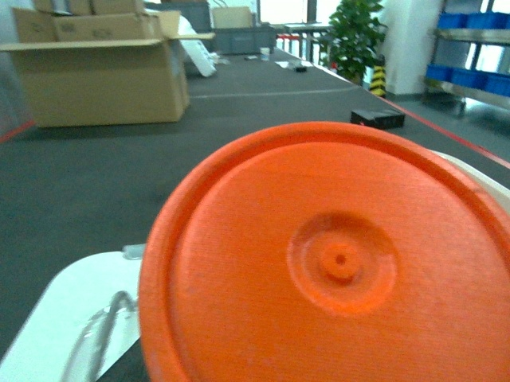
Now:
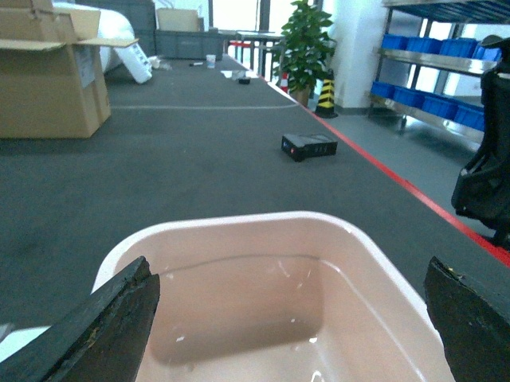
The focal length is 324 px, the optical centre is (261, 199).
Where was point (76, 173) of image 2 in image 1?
[177, 148]
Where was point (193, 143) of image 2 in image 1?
[268, 122]
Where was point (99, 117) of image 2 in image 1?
[183, 104]
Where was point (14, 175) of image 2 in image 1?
[130, 150]
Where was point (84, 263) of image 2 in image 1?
hidden
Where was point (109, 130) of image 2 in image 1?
[193, 115]
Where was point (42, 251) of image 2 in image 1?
hidden
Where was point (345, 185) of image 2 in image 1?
hidden
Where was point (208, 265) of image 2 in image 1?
hidden
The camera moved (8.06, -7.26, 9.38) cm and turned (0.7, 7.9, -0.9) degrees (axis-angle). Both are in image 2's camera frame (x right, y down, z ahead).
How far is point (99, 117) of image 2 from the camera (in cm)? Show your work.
In image 1: (183, 104)
Lens distortion: small
Corrected for the turn = (183, 104) rotated by (-0.7, -7.9, 0.9) degrees = (136, 103)
Disparity in x = 136 - 99 = 37 px
Pixels from centre = 136 - 261 = -125 px
Depth = (focal length × move right - pixels from centre × move ahead) / disparity = (324 × 8.06 - (-125) × 9.38) / 37 = (2611.44 - (-1172.5)) / 37 = 3783.94 / 37 = 102.3 cm
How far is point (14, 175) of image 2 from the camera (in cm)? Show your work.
In image 1: (130, 150)
Lens distortion: small
Corrected for the turn = (130, 150) rotated by (-0.7, -7.9, 0.9) degrees = (76, 148)
Disparity in x = 76 - 14 = 62 px
Pixels from centre = 76 - 261 = -185 px
Depth = (focal length × move right - pixels from centre × move ahead) / disparity = (324 × 8.06 - (-185) × 9.38) / 62 = (2611.44 - (-1735.3)) / 62 = 4346.74 / 62 = 70.1 cm
